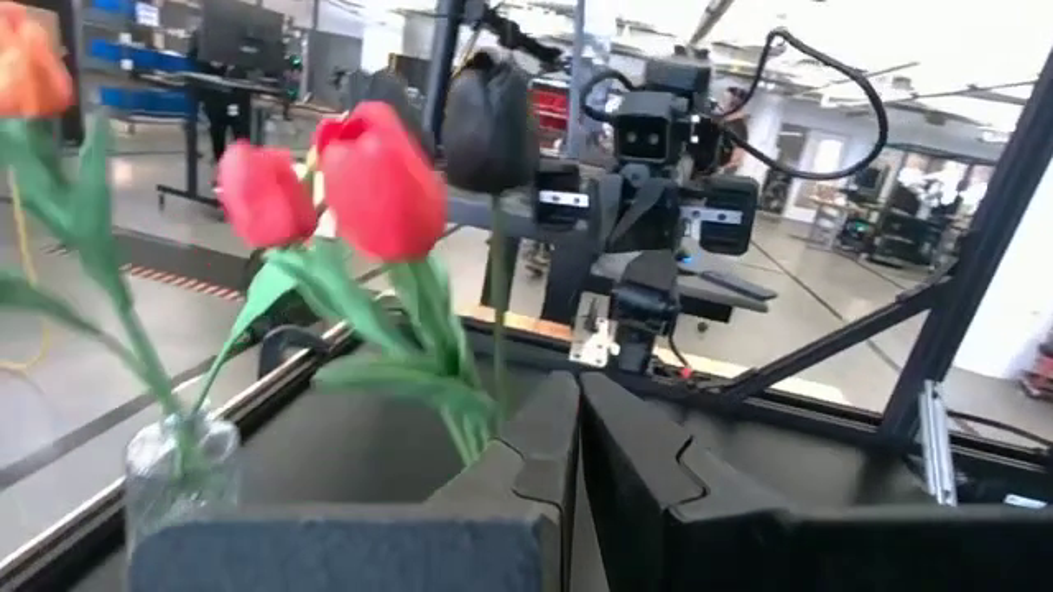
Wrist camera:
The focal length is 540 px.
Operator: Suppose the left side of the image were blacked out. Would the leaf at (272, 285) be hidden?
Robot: yes
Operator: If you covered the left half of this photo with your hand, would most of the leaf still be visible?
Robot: no
